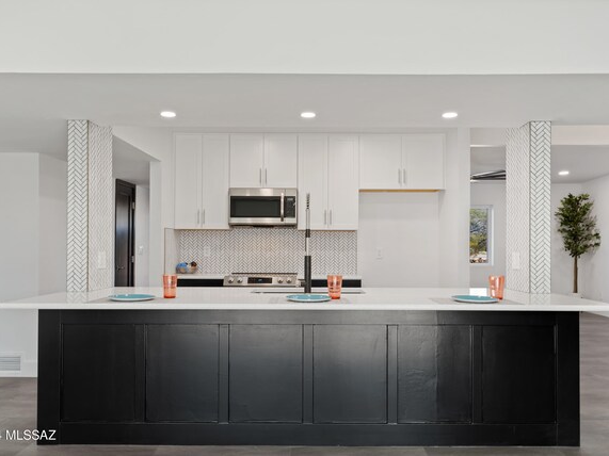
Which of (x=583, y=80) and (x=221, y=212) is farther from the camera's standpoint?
(x=221, y=212)

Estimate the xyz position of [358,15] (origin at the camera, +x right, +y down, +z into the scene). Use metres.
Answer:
(0.26, -1.01, 2.41)

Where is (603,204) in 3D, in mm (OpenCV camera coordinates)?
(4817, -387, 8177)

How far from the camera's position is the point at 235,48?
2.42 metres

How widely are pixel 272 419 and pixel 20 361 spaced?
9.22 ft

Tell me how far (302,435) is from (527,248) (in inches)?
73.8

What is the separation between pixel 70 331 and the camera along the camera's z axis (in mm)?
2934

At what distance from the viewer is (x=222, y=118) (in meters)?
3.31

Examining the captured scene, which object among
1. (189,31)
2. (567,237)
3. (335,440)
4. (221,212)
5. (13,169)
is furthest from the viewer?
(567,237)

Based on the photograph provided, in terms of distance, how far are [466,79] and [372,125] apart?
1.01 m

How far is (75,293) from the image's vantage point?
3.24 m

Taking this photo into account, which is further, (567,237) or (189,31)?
(567,237)

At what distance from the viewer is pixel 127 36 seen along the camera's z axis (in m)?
2.41

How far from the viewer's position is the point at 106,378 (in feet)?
9.60

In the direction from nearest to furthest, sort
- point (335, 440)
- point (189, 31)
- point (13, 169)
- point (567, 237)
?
point (189, 31) < point (335, 440) < point (13, 169) < point (567, 237)

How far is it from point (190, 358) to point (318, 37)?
188 centimetres

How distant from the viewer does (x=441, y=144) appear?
5.45m

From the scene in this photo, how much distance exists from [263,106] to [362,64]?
78 cm

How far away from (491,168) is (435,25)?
18.2 ft

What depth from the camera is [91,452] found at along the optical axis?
2.81 m

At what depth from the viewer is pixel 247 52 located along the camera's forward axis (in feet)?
7.93

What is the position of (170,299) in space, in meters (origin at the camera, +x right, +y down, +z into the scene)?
(-0.78, 0.42, 2.95)

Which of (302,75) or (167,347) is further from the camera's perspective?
(167,347)
